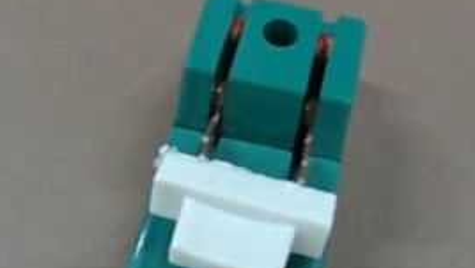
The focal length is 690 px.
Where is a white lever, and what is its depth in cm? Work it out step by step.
Location: (236, 222)
Edges: (151, 200), (324, 246)
Size in the image = sqrt((324 - 151)^2 + (246 - 200)^2) = 179 px
Physical size: about 3.7 cm
Depth = focal length * physical size / size in the image = 690 * 3.7 / 179 = 14.3 cm
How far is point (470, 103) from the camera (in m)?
0.222
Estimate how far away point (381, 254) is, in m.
0.191
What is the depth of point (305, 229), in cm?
14.0
